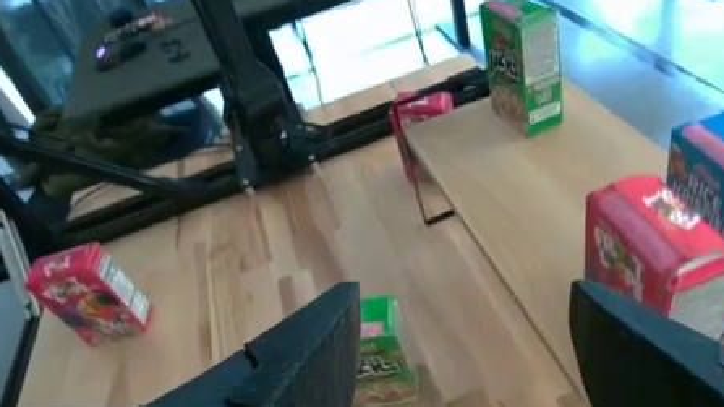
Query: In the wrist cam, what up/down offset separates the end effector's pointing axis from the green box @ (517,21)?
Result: up 51 mm
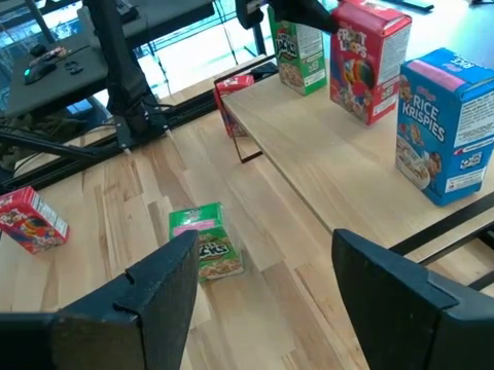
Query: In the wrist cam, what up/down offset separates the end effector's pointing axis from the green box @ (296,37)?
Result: up 86 mm
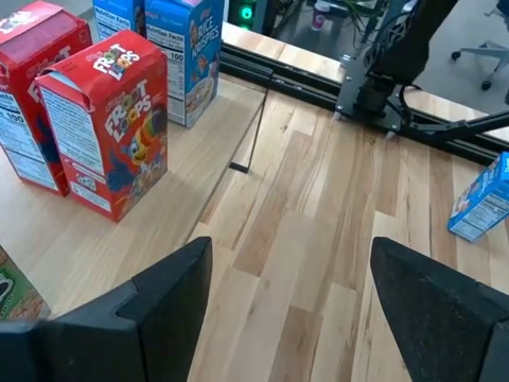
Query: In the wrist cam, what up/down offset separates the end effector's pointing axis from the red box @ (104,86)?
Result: up 46 mm
